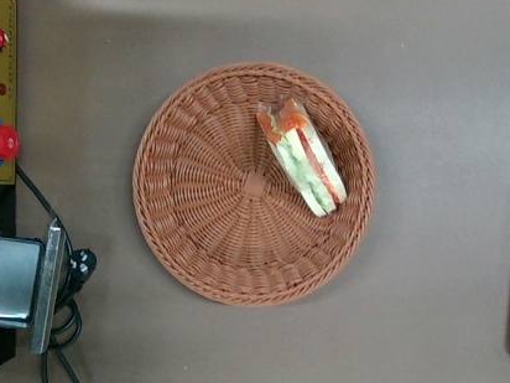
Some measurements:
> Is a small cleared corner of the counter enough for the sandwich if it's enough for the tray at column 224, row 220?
yes
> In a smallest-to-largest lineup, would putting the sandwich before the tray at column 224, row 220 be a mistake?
no
